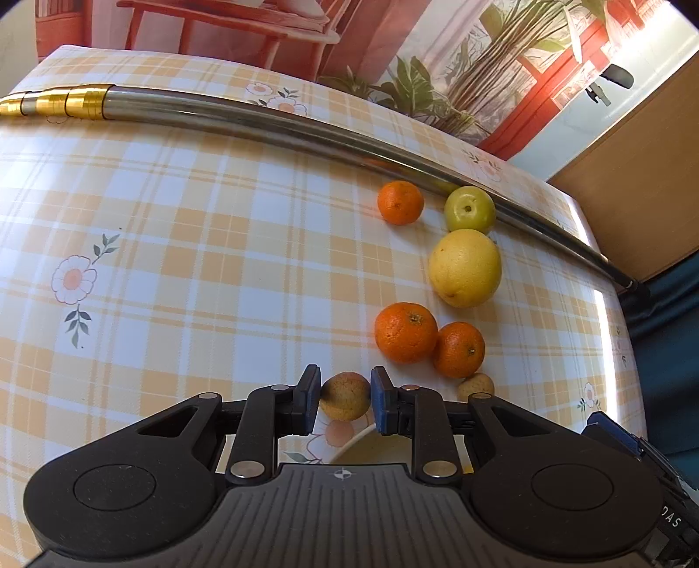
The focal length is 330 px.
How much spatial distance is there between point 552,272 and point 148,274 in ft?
1.333

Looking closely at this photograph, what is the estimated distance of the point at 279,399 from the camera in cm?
10.1

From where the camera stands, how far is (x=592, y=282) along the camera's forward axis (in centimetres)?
39.2

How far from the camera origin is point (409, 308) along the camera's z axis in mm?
191

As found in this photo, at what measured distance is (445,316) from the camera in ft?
0.784

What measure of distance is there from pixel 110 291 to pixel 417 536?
0.601 feet

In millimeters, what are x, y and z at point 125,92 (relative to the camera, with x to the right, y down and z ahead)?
(-167, -155, 171)

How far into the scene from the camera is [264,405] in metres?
0.090

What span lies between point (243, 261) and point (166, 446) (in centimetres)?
14.1

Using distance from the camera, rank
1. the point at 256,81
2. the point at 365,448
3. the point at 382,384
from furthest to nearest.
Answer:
the point at 256,81
the point at 365,448
the point at 382,384

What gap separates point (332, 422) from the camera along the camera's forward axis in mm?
174

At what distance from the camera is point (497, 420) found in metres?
0.078

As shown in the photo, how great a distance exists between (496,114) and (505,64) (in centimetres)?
12.6

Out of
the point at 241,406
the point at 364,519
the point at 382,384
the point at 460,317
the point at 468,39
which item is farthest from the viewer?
the point at 468,39

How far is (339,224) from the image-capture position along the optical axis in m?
0.232

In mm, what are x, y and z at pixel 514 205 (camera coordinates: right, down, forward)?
(183, -97, 309)

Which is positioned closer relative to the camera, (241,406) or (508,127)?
(241,406)

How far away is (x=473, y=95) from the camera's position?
55.9 cm

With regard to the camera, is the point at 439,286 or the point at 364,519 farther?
the point at 439,286

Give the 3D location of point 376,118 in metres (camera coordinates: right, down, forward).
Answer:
(0.036, -0.194, 0.321)

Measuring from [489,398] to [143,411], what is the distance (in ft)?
0.508

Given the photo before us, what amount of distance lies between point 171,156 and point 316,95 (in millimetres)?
177

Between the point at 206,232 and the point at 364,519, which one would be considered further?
the point at 206,232
